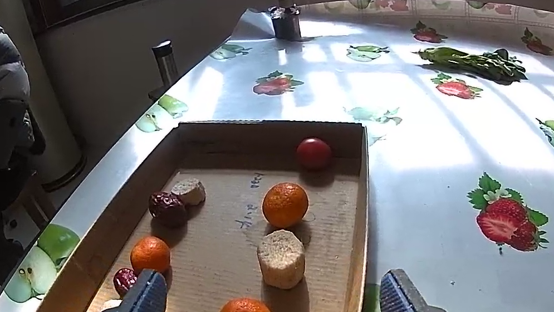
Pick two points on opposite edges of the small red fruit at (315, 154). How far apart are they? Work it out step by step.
Physical size ~ 3.3 cm
Edges: (296, 154), (332, 154)
Apparent size = 332 - 296 = 36 px
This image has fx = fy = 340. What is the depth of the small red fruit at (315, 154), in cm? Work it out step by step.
Depth = focal length * physical size / apparent size = 340 * 3.3 / 36 = 31.2 cm
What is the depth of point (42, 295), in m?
0.234
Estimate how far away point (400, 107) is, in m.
0.398
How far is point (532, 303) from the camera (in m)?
0.178
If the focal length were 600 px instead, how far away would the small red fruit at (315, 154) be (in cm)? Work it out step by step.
Depth = focal length * physical size / apparent size = 600 * 3.3 / 36 = 55.0 cm
